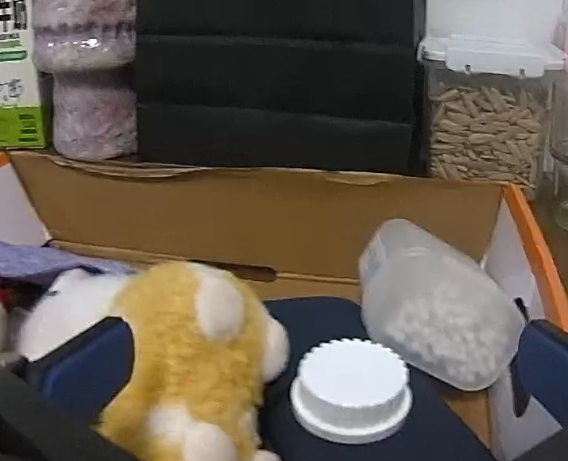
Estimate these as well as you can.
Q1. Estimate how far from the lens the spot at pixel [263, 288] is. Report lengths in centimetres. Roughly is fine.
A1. 35 centimetres.

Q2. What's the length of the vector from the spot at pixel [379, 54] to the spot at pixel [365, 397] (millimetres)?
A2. 325 millimetres.

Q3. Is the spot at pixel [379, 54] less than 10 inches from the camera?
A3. No.

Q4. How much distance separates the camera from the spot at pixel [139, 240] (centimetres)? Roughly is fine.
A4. 38 centimetres.

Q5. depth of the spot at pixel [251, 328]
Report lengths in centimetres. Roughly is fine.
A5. 20 centimetres.

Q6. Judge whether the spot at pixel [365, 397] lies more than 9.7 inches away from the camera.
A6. No.

